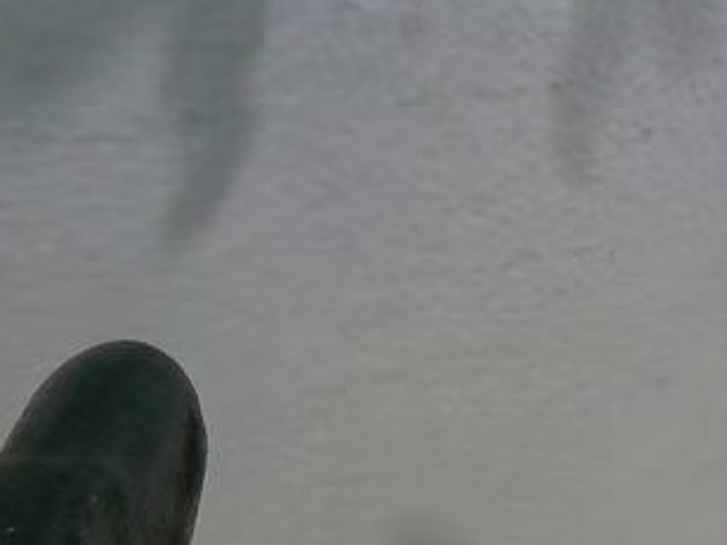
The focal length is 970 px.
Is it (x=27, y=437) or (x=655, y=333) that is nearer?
(x=27, y=437)

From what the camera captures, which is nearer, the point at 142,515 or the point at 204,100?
the point at 142,515

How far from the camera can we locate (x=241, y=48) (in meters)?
0.138

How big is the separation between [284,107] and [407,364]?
0.228ft

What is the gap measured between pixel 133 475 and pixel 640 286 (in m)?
0.166

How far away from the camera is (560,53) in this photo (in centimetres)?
16.5

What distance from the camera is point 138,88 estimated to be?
135 mm

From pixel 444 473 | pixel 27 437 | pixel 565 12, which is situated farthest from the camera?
pixel 444 473

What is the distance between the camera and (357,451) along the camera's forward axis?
20.7cm

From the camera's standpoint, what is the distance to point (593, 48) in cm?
16.9

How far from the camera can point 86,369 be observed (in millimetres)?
99

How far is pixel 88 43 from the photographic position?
0.129 m

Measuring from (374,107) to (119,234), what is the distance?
0.043m

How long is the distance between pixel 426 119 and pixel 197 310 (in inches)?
1.93

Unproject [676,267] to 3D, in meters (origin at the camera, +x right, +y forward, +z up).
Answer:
(0.075, 0.225, 0.001)

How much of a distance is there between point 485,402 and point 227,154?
0.326 feet

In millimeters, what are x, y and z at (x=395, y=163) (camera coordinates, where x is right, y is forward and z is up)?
(5, 162, 18)

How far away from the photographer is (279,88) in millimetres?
144

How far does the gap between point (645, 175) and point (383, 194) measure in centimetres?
6.4

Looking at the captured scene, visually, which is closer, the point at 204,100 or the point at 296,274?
the point at 204,100

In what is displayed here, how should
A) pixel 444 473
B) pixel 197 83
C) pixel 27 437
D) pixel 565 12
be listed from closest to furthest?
1. pixel 27 437
2. pixel 197 83
3. pixel 565 12
4. pixel 444 473

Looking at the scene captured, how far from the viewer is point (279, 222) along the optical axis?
158 mm

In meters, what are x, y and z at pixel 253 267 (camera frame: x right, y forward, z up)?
(-0.018, 0.161, 0.000)
